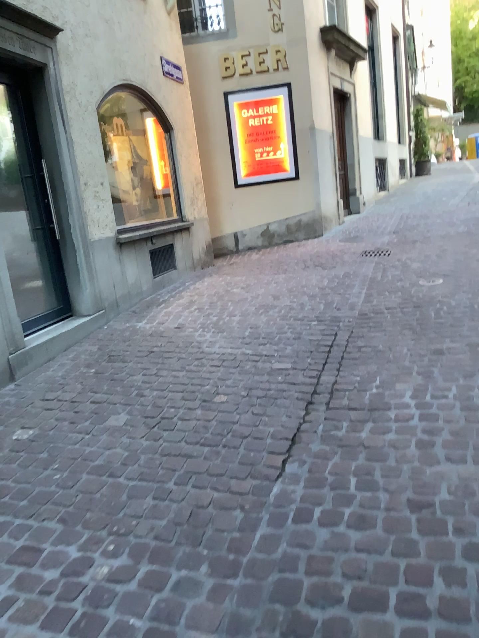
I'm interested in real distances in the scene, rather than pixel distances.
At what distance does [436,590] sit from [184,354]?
242 centimetres

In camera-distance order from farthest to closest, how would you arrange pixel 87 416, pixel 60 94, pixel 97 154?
pixel 97 154 → pixel 60 94 → pixel 87 416

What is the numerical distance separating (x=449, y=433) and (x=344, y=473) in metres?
0.54

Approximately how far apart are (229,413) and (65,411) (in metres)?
0.91

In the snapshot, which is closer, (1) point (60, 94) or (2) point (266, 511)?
(2) point (266, 511)

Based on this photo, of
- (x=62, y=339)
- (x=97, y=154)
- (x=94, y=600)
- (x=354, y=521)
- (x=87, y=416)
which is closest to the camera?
(x=94, y=600)

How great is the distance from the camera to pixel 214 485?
85.2 inches

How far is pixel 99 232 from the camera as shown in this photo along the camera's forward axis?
467 centimetres

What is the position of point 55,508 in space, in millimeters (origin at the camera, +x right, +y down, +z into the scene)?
(-713, 764, 2066)

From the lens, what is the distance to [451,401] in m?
2.61

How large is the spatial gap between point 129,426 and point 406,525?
1432mm

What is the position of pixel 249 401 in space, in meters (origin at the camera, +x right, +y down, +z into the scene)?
(0.06, 0.49, 2.90)

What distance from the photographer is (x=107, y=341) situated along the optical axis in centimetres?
405

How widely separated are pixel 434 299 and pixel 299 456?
8.25 ft

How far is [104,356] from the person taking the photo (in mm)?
3732

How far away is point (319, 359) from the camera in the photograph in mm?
3449

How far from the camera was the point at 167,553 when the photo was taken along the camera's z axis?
1.80 meters

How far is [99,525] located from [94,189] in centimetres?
334

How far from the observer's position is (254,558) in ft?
5.77

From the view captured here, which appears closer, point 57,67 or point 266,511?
point 266,511

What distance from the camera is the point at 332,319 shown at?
424 cm

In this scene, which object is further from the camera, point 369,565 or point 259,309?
point 259,309

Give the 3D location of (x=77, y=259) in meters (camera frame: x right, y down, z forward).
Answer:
(-1.32, -0.43, 4.36)
